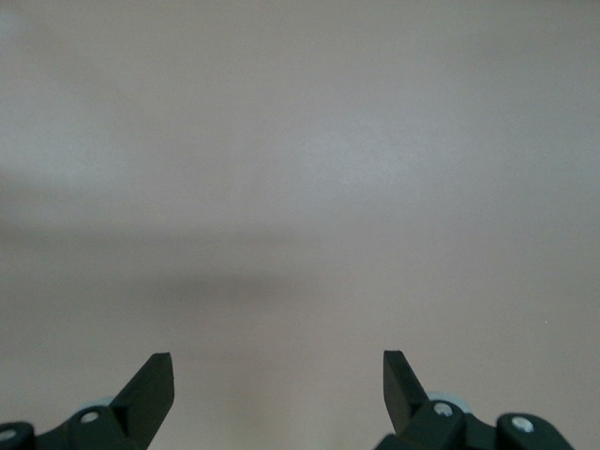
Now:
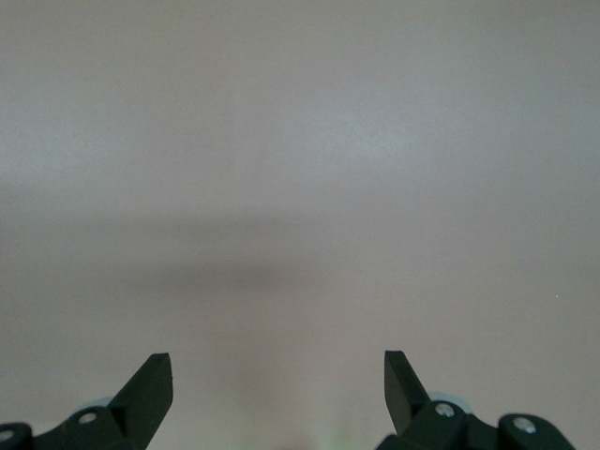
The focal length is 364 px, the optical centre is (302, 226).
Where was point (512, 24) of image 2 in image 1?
[497, 61]
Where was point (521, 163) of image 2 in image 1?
[509, 191]
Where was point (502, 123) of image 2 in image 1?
[489, 152]
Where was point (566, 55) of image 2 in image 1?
[549, 90]
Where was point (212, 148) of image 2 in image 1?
[210, 173]
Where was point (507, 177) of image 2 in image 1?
[495, 204]
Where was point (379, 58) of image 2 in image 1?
[371, 90]
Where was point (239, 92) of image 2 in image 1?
[237, 120]
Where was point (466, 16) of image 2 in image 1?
[454, 52]
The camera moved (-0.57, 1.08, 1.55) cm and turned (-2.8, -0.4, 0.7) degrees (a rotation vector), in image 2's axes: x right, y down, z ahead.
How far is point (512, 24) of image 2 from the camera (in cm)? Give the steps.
Match in image 1: (497, 61)
Lens distortion: small
Without the rotation = (497, 61) rotated by (2.8, 0.4, -0.7) degrees = (503, 36)
Parallax in y = 36 - 24 = 12 px
Pixels from centre = 36 - 226 = -190 px
Depth = (focal length * move down - pixels from centre * move ahead) / parallax = (364 * 1.08 - (-190) * 1.55) / 12 = (393.12 - (-294.5)) / 12 = 687.62 / 12 = 57.3 cm
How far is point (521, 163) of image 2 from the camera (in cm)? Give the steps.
Match in image 1: (509, 191)
Lens distortion: small
Without the rotation = (509, 191) rotated by (2.8, 0.4, -0.7) degrees = (513, 170)
Parallax in x = 513 - 521 = -8 px, too small to triangulate
Depth ~ 60.9 cm
